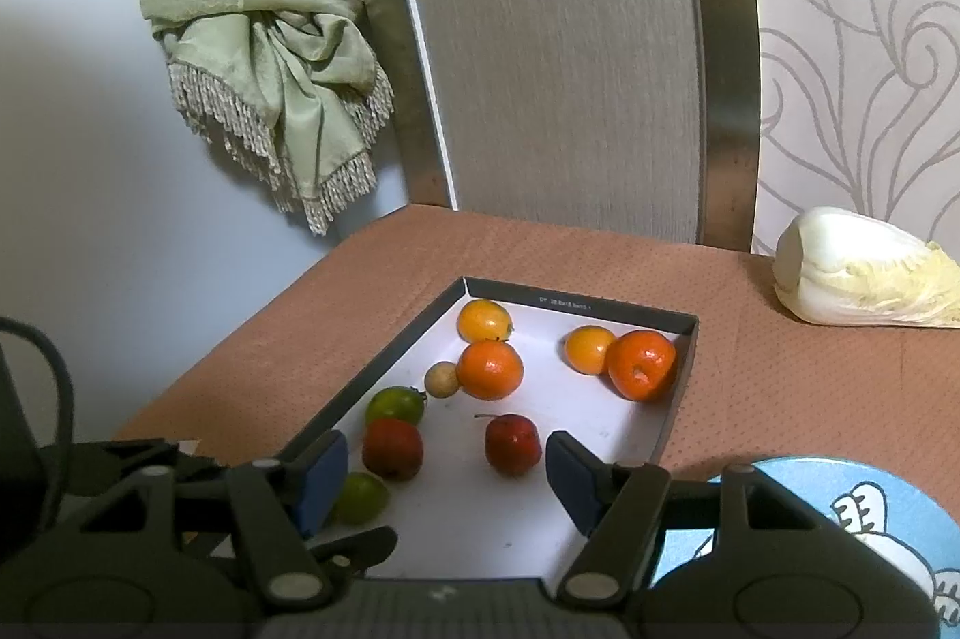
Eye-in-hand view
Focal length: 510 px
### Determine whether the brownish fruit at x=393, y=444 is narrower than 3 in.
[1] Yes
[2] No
1

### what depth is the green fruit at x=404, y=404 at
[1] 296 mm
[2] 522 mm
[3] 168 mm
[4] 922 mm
1

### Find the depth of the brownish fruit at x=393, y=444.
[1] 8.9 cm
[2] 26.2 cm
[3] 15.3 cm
2

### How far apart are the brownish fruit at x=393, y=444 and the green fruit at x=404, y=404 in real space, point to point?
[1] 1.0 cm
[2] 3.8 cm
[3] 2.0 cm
2

